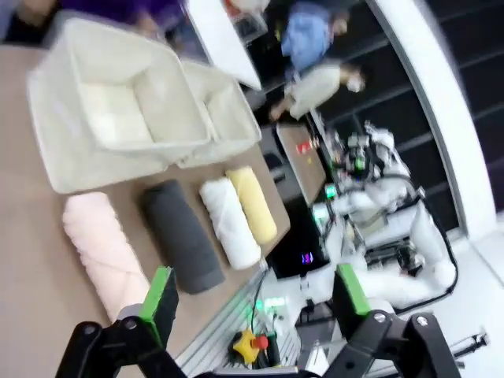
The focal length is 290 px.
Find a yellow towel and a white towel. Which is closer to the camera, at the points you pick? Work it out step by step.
Yellow towel: pixel (261, 222), depth ~ 80.8 cm
White towel: pixel (219, 196), depth ~ 63.3 cm
Compare the depths: 63.3 < 80.8
Closer to the camera: white towel
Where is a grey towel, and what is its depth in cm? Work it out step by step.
Pixel: (184, 243)
Opposite edges: (156, 187), (207, 289)
Apparent size = sqrt((207 - 156)**2 + (289 - 187)**2) = 114 px
Real size ~ 19.7 cm
Depth = focal length * real size / apparent size = 290 * 19.7 / 114 = 50.1 cm
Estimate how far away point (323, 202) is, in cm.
221.5
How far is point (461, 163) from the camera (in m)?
3.341
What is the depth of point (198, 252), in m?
0.479
